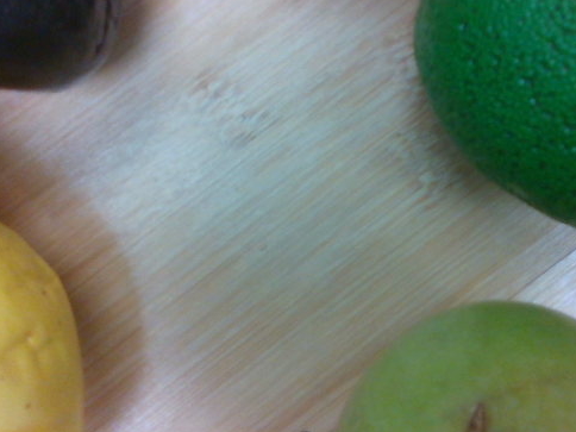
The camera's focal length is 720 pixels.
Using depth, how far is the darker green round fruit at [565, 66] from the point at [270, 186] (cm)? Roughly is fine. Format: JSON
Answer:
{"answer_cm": 8}
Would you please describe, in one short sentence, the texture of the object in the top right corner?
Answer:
Its skin is shiny and covered in small bumps and dimples.
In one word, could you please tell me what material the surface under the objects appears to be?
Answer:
Wood
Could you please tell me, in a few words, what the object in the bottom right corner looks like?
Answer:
A light green, apple-like fruit
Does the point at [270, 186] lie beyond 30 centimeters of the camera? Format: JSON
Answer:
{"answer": false}
